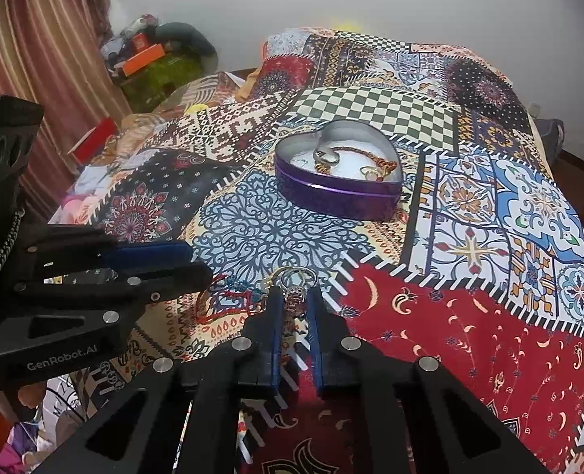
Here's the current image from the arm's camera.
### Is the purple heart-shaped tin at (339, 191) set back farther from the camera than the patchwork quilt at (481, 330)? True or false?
True

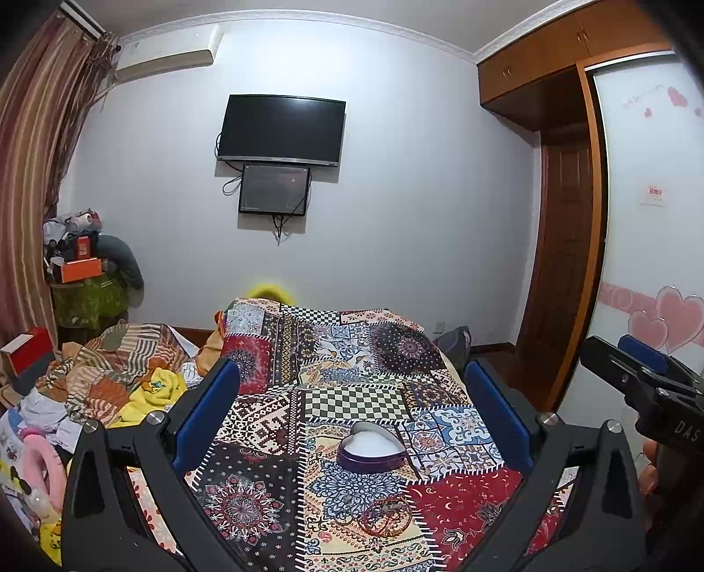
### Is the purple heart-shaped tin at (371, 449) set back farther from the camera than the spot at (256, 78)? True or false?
False

